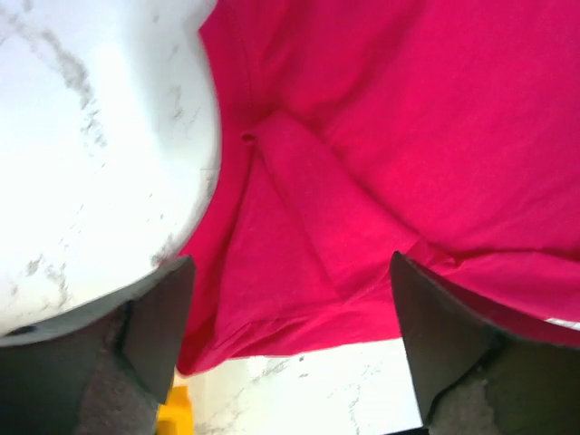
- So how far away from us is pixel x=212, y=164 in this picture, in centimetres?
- Approx. 21.2 cm.
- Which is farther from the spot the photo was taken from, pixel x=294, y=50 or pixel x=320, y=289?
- Pixel x=320, y=289.
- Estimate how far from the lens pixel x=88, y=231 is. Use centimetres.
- Approx. 21.2 cm.
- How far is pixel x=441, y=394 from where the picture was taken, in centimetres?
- Approx. 9.9 cm.
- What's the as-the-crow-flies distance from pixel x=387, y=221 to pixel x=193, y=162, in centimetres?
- Approx. 14.3 cm.
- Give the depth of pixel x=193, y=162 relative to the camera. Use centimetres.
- Approx. 20.9 cm.
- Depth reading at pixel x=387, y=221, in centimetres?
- Approx. 26.2 cm.
